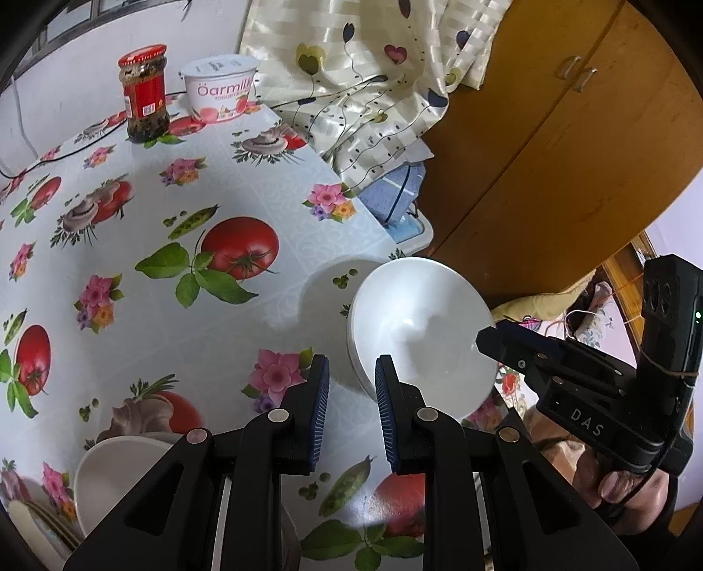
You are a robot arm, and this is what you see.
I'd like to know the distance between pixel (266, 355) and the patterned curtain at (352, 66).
515 mm.
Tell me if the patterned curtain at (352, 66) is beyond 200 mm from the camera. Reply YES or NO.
YES.
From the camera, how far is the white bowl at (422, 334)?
190 mm.
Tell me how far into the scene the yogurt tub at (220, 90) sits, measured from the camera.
246 mm.
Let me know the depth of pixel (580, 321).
756 mm.
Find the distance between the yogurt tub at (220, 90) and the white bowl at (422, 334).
372 mm.
